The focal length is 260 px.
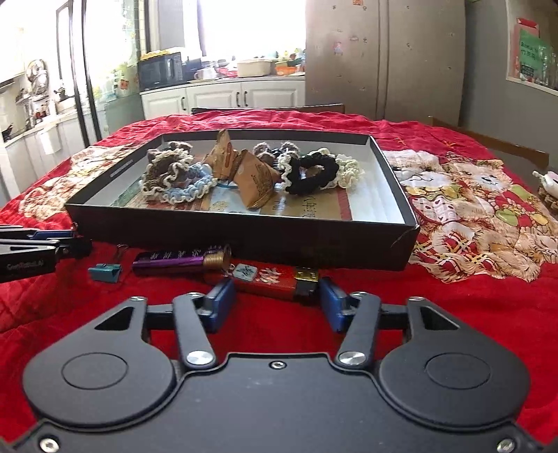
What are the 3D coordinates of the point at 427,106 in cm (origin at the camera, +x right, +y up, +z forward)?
(82.1, 61.5, 115.5)

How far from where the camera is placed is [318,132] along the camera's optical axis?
1.105ft

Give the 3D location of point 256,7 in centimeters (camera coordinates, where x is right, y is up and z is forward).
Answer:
(-17.4, 177.5, 164.2)

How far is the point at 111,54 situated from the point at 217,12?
98.5 centimetres

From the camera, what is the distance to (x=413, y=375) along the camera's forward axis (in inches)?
1.77

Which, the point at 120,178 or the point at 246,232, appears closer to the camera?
the point at 246,232

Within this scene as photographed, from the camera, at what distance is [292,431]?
0.035 m

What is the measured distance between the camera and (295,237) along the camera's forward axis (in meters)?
0.170

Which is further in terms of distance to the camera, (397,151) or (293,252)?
(397,151)

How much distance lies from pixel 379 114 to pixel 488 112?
62.1cm

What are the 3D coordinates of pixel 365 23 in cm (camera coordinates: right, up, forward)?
(45.1, 99.7, 99.1)

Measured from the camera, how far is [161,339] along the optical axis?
0.403ft

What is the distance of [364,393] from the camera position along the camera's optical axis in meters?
0.043

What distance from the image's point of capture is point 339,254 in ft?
0.567

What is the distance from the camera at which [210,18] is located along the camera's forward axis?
1746 millimetres

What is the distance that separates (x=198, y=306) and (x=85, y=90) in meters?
2.034

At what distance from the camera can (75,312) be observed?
14.4cm

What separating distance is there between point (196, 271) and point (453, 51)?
1585 millimetres

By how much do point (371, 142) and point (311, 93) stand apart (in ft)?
3.666

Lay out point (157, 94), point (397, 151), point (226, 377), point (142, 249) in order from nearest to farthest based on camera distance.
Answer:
point (226, 377), point (142, 249), point (397, 151), point (157, 94)

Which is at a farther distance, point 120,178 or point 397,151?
point 397,151

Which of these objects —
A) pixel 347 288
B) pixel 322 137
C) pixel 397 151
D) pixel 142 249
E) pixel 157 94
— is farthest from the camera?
pixel 157 94

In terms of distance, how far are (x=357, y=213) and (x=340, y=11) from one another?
1.316 m
